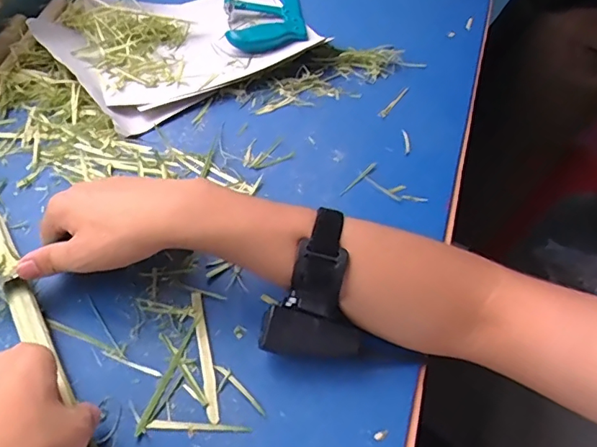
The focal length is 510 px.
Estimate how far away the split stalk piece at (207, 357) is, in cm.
38.8
